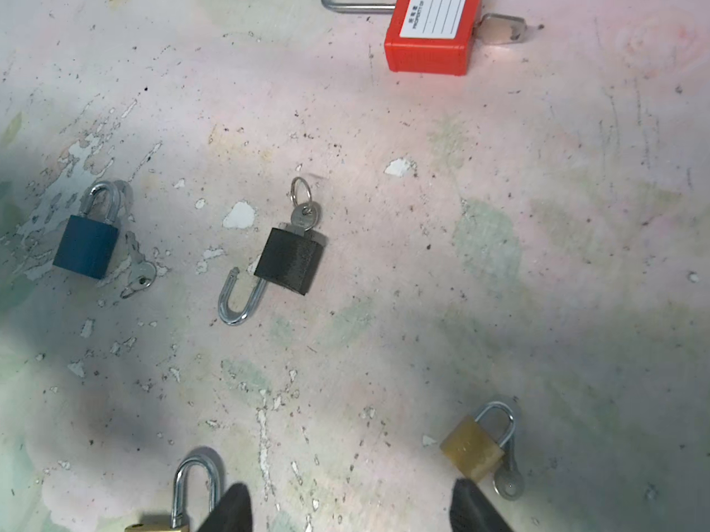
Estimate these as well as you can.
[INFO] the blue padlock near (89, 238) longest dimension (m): 0.063
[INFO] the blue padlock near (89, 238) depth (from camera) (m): 0.250
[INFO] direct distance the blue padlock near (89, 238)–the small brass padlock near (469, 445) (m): 0.258
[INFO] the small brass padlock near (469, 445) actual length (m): 0.036
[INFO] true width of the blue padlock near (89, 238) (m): 0.036
